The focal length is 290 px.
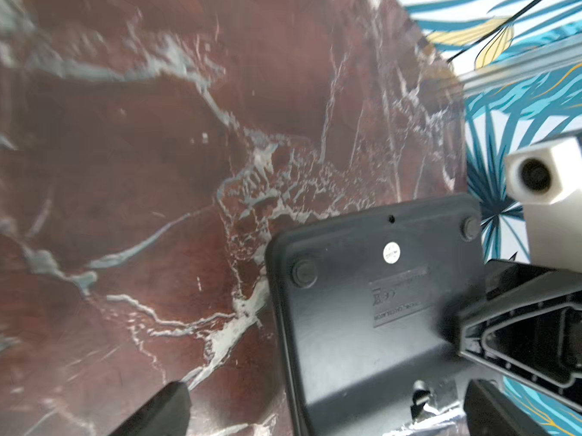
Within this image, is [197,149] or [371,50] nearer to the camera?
[197,149]

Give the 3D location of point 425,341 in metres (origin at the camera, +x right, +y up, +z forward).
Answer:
(0.066, -0.057, 0.133)

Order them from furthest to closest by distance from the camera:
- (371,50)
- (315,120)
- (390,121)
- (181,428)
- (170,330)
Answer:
1. (390,121)
2. (371,50)
3. (315,120)
4. (170,330)
5. (181,428)

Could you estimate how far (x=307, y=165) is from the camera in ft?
0.724

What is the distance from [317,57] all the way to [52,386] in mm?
242

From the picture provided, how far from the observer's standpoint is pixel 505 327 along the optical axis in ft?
0.464

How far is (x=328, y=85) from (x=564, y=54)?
1.844 feet

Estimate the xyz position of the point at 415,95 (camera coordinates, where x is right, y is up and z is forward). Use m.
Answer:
(0.171, 0.155, 0.379)

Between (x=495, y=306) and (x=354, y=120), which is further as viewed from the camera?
(x=354, y=120)

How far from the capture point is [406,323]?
13.0 cm

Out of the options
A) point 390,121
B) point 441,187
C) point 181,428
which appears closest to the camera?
point 181,428

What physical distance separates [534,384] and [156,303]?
0.632ft

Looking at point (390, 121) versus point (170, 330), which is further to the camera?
point (390, 121)

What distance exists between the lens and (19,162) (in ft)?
0.380

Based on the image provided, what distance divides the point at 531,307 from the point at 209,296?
16.9cm

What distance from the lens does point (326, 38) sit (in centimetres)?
24.5

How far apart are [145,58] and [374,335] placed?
15.9 cm

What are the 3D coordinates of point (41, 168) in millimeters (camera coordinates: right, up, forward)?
(-90, 17, 120)

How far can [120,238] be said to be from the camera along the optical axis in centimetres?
13.5

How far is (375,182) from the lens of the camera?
0.960ft

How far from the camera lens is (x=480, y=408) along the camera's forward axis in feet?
0.257

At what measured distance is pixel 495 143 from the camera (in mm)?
582

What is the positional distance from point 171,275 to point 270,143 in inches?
3.84
